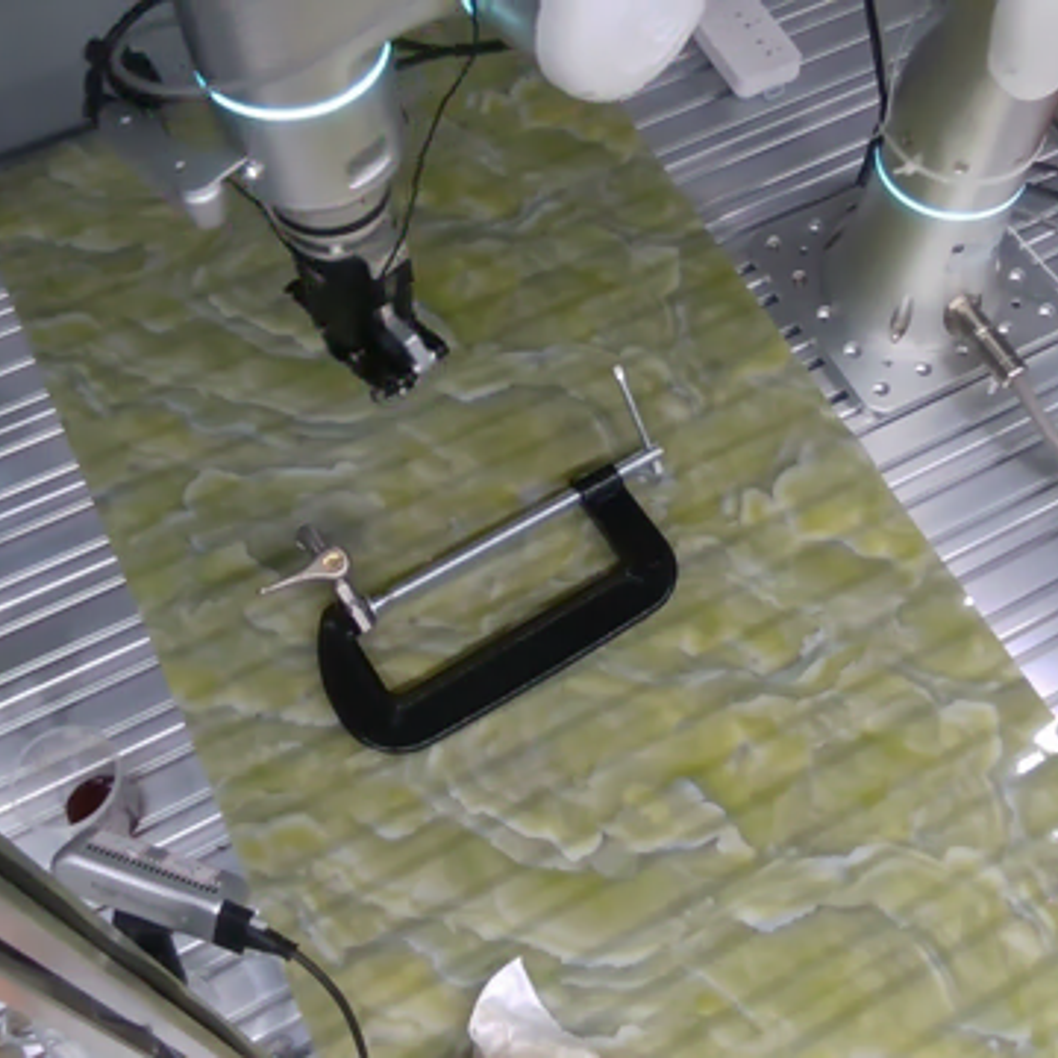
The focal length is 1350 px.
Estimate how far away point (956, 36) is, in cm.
95.3
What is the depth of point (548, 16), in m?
0.614
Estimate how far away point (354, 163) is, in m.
0.721
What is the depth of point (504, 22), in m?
0.640
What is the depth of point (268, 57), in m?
0.645
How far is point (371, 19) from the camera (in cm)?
67.2
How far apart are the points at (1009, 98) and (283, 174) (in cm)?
53.7
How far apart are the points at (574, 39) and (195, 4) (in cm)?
17.8
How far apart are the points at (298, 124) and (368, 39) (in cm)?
5.9
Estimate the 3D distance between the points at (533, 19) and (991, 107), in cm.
48.0
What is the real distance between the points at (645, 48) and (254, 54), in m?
0.186
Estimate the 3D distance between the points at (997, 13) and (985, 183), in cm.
17.2
